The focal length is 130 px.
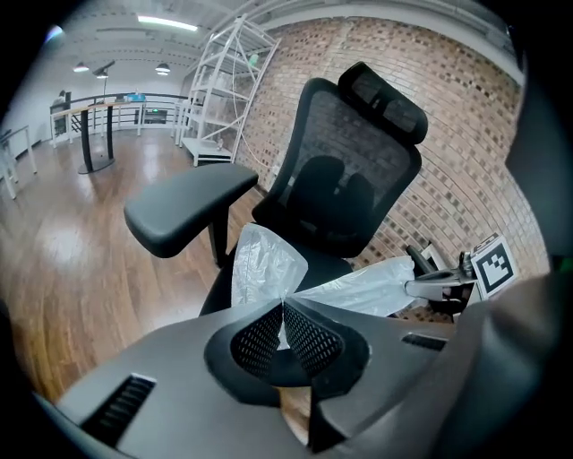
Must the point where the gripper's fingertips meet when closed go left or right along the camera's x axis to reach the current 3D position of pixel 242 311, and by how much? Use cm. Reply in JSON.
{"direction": "left", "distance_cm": 3.6}

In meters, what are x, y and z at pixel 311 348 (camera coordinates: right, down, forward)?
(0.016, 0.079, 0.069)

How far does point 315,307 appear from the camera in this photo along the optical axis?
8.5 centimetres

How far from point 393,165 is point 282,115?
1359 millimetres

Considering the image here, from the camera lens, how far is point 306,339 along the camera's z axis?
7.3 centimetres

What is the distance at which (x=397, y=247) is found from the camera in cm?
77.0

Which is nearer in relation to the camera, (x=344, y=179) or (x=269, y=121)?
(x=344, y=179)

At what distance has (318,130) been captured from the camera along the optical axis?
363 millimetres

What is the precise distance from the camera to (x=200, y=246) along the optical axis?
38.04 inches

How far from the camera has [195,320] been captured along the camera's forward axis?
0.187 ft

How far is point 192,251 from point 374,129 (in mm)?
1275

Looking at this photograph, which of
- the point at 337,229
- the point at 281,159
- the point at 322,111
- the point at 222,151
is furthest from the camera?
the point at 222,151

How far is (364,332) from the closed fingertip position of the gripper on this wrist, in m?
0.07

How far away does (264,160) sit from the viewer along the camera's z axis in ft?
4.82

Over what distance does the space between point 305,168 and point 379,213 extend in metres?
0.30

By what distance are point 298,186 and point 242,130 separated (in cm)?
174.4

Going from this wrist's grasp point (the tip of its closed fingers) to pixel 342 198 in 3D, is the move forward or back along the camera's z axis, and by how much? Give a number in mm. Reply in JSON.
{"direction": "forward", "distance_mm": 322}

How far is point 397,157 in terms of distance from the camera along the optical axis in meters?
0.35

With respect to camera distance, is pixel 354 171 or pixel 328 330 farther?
pixel 354 171

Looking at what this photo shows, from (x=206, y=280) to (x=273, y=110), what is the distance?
5.947 feet

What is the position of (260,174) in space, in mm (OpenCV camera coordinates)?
(-300, -624, 1533)

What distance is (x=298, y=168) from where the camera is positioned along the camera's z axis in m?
0.41

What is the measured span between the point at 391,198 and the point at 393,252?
0.61 meters

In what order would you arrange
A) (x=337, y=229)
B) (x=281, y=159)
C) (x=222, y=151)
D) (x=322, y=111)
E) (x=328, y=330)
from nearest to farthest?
(x=328, y=330)
(x=322, y=111)
(x=337, y=229)
(x=281, y=159)
(x=222, y=151)

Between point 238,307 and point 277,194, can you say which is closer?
point 238,307

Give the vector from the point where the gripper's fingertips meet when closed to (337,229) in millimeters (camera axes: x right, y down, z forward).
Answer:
(177, -41, 362)

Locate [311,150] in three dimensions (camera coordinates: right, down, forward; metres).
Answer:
(0.079, -0.241, 0.388)
